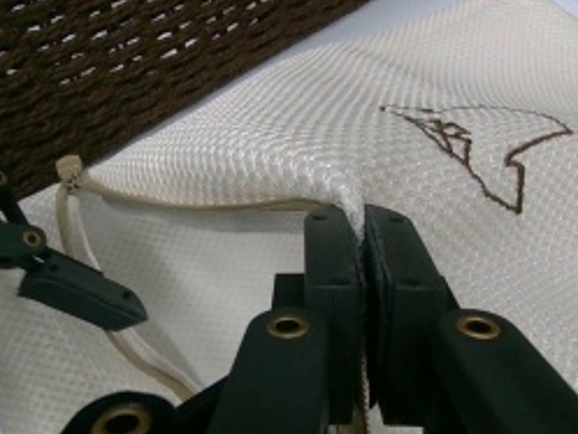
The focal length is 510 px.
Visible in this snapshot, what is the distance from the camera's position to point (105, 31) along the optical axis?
23.1 cm

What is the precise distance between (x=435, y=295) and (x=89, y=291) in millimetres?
134

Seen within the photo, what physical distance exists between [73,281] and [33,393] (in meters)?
0.07

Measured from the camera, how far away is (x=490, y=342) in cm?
6.7

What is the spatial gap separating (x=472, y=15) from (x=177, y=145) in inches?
9.09

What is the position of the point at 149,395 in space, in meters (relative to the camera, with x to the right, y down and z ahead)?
(-0.017, 0.022, 0.062)

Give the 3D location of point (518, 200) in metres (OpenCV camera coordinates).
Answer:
(0.093, -0.007, 0.199)

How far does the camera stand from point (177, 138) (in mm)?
179

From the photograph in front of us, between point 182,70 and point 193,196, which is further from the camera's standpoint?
point 182,70

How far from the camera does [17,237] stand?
0.16m

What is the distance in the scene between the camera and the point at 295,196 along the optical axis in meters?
0.15

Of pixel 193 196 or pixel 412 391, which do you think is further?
pixel 193 196

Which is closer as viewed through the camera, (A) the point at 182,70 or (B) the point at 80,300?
(B) the point at 80,300

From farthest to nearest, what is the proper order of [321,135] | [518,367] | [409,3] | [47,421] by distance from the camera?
1. [409,3]
2. [47,421]
3. [321,135]
4. [518,367]

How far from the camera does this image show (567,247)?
0.658ft

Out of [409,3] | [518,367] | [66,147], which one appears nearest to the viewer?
[518,367]

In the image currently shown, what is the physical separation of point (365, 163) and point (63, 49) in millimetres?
144

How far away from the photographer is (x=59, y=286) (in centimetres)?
17.0

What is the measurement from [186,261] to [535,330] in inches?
5.62

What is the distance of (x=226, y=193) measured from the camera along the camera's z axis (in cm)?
17.0

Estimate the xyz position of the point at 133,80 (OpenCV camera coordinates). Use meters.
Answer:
(-0.077, -0.068, 0.257)

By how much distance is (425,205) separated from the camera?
0.18 metres
